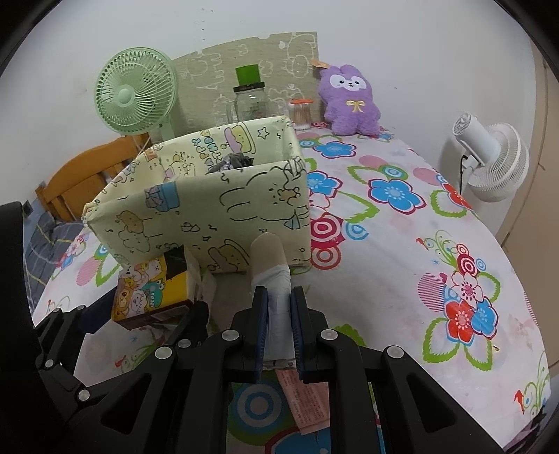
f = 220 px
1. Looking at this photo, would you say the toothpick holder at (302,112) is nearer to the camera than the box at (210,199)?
No
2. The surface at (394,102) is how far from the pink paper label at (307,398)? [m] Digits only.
0.713
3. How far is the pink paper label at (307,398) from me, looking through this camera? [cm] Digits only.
10.3
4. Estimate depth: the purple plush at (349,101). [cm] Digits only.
39.5
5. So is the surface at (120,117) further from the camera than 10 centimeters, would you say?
Yes
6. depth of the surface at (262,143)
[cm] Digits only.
24.5
